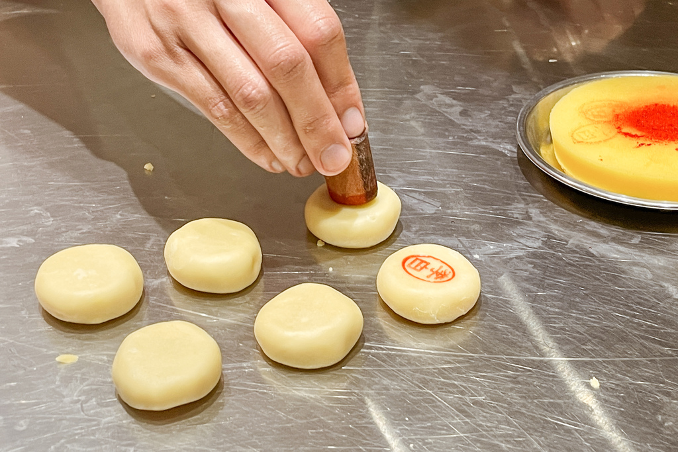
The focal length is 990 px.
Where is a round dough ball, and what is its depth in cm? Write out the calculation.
Position in the image: (89, 283)
Edges: (35, 288), (142, 279)
Apparent span = sqrt((142 - 35)**2 + (288 - 279)**2) = 107 px
Actual span ~ 5.1 cm
Distance = focal length * actual span / apparent span = 990 * 5.1 / 107 = 47.2 cm
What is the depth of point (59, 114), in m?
0.62
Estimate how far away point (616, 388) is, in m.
0.45
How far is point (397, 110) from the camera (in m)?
0.63
